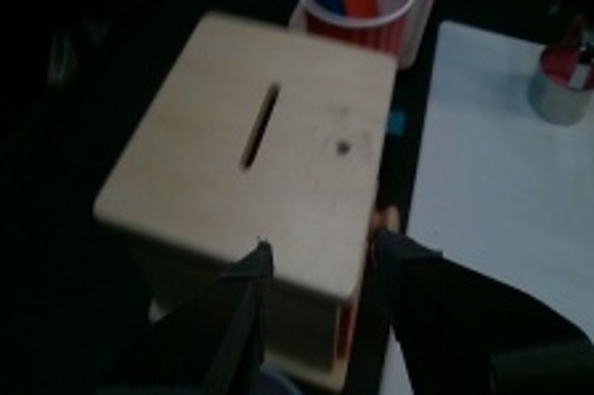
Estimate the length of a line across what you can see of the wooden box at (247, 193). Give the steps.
Physical span: about 15.6 cm
Edges: (120, 161), (367, 223)
Span in the image = sqrt((367 - 120)^2 + (223 - 161)^2) = 255 px
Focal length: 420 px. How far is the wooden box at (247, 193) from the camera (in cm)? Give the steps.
Depth = focal length * physical span / span in the image = 420 * 15.6 / 255 = 25.7 cm
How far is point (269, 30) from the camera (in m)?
0.33
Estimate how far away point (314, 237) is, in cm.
23.3
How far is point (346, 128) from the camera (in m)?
0.27
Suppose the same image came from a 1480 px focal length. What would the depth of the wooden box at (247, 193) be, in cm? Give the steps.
Depth = focal length * physical span / span in the image = 1480 * 15.6 / 255 = 90.5 cm
